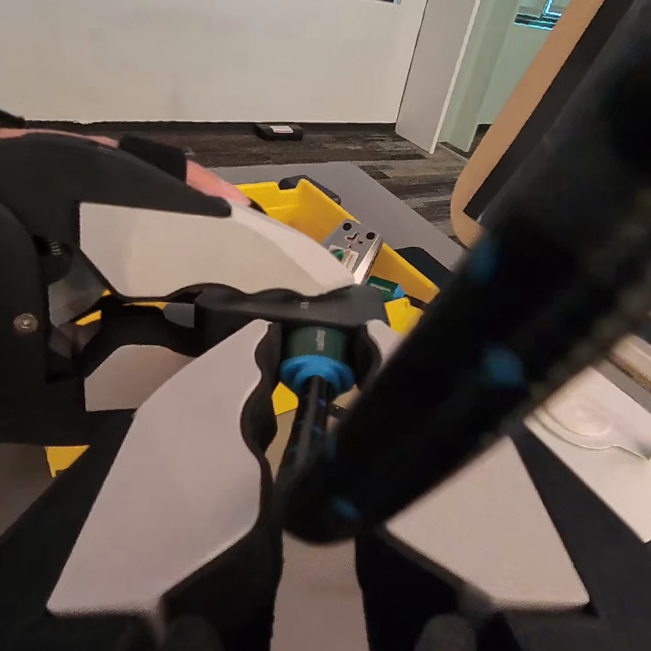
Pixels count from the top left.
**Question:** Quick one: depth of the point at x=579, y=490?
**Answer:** 0.077 meters

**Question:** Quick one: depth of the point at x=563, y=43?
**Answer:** 0.390 meters

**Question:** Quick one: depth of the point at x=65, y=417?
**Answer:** 0.157 meters

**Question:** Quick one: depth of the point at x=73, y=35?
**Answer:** 2.437 meters

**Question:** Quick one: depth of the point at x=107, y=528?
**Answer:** 0.071 meters

